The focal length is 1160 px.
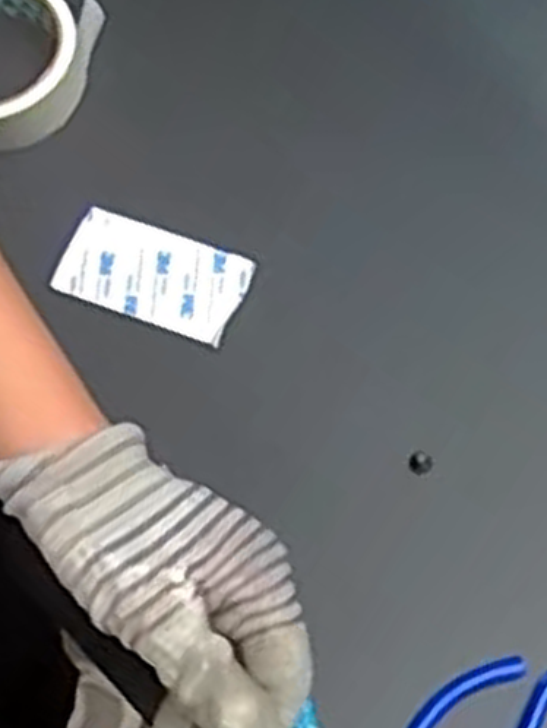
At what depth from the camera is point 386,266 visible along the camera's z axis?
72.2 centimetres

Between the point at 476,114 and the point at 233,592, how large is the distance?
404 mm

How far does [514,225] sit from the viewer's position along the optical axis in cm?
68.8

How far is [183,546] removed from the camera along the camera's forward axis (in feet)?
1.255

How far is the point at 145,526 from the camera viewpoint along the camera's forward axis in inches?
15.10

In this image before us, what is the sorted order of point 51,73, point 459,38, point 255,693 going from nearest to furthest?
point 255,693 < point 51,73 < point 459,38

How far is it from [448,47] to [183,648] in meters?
0.456

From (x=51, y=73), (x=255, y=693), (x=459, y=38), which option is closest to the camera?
(x=255, y=693)

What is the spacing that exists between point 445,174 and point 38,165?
26.5 cm

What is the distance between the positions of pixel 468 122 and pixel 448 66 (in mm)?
38

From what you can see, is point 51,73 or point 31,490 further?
point 51,73

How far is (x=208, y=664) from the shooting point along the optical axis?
374 millimetres

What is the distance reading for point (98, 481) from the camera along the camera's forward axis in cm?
38.8

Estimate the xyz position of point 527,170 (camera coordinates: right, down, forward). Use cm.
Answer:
(15.0, -11.5, 67.8)

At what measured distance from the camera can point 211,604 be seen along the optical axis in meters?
0.385

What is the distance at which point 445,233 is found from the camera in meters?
0.708

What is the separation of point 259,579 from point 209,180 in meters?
0.419

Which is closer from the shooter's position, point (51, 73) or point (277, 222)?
point (51, 73)

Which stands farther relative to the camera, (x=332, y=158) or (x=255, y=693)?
(x=332, y=158)

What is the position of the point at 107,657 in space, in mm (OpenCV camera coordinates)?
(-70, 123, 498)

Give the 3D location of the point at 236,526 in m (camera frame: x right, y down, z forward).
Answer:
(-0.012, 0.055, 0.395)

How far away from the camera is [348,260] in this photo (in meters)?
0.731

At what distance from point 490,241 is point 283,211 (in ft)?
0.457
